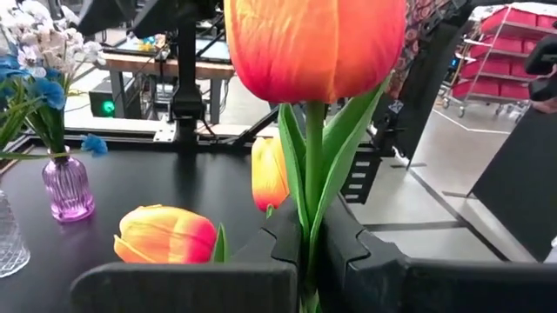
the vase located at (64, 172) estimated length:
116 millimeters
